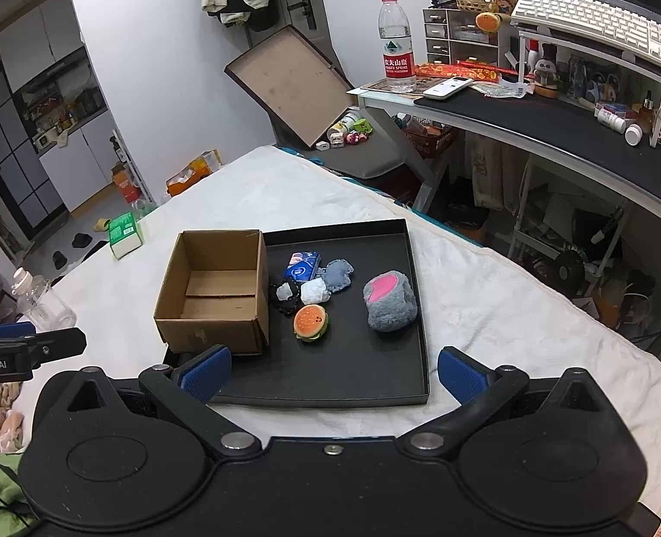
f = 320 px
Looking through the camera, the black tray @ [382, 363] is about 402mm away.
When the cloth @ [498, 297] and the packet @ [301, 266] are compared by distance to the camera, the closer is the cloth.
Checking the plush ball @ [390, 303] against the spot at pixel [362, 212], the one with less depth is the plush ball @ [390, 303].
The distance between the lens and the burger toy @ [311, 322] is 436mm.
From the camera's viewpoint, the closer of the spot at pixel [376, 342] and the spot at pixel [185, 157] is the spot at pixel [376, 342].
Going straight from the black tray @ [382, 363] to the packet @ [301, 266] covers 210mm.
The depth of the spot at pixel [452, 114] is 439mm.
